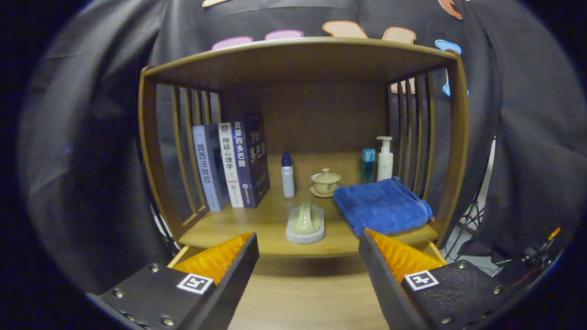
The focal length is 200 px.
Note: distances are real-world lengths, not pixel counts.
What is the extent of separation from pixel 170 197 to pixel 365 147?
21.71 inches

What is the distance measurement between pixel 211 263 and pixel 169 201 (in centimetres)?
30.8

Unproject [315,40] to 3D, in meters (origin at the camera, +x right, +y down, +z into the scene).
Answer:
(0.026, -0.191, 0.211)

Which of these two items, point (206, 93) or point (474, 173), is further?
point (474, 173)

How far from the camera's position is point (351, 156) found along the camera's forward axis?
596mm

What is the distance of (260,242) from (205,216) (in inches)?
7.48

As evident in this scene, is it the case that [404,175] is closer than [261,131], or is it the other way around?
[404,175]

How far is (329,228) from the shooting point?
14.84 inches

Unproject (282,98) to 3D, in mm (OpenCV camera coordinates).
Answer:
(-36, -232, 565)

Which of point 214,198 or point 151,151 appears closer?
point 151,151

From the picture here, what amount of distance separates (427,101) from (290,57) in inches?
11.28

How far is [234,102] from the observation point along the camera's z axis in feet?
1.89

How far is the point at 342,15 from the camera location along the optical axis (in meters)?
0.46

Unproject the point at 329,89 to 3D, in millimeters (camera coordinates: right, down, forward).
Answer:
(105, -260, 544)

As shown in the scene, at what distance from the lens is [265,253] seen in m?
0.31

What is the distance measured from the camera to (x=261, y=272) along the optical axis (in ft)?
1.29

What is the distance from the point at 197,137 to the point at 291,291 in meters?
0.44

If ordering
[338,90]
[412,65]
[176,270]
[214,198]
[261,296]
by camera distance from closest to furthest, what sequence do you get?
[176,270] < [412,65] < [261,296] < [214,198] < [338,90]

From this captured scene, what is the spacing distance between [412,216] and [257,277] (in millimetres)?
364

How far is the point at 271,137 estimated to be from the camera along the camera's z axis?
60.1 centimetres

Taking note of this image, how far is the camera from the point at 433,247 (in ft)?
0.89

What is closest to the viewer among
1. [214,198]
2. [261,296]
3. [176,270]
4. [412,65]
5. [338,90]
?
[176,270]

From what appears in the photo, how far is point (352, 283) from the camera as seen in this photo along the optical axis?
1.097 feet
